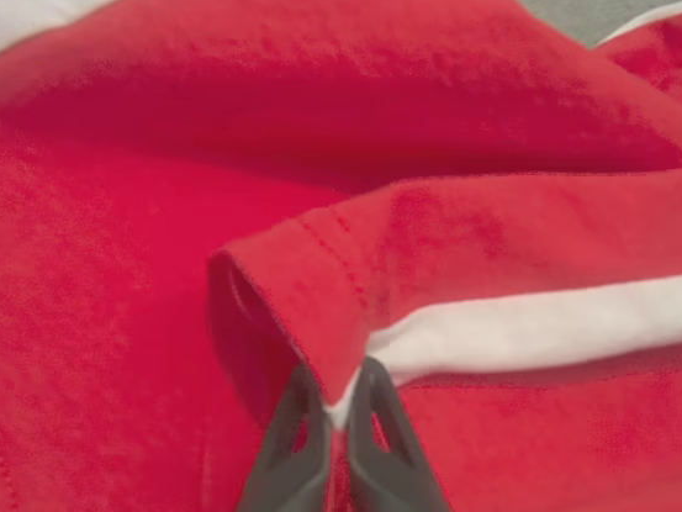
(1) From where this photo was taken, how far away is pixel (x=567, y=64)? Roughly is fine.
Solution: That's 13 cm.
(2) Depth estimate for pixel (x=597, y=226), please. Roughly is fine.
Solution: I'd estimate 12 cm.
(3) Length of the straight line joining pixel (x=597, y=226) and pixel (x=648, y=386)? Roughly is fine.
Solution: Just about 4 cm.
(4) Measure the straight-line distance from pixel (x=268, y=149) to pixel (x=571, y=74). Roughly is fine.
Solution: Looks like 6 cm.
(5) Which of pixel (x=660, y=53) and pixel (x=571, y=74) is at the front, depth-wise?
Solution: pixel (x=571, y=74)
